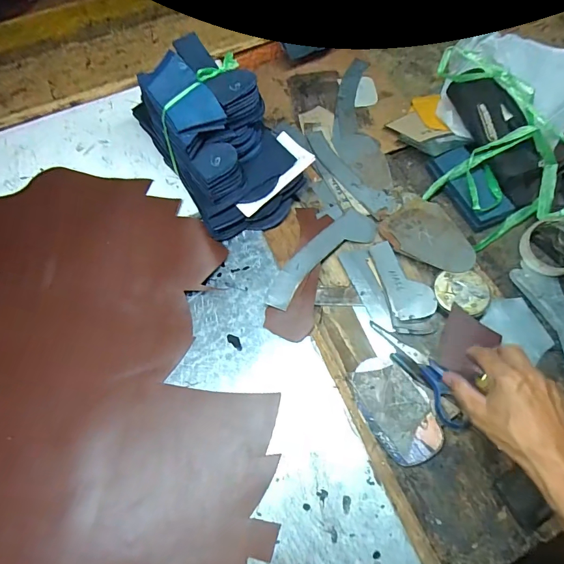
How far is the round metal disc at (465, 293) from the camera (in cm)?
52.1
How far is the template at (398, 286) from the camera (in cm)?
54.7
